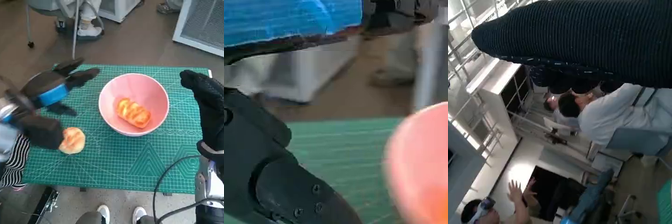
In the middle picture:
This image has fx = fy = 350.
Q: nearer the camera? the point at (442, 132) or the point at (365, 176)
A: The point at (442, 132).
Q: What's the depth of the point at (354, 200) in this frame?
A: 33.6 cm.
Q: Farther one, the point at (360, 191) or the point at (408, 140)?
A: The point at (360, 191).
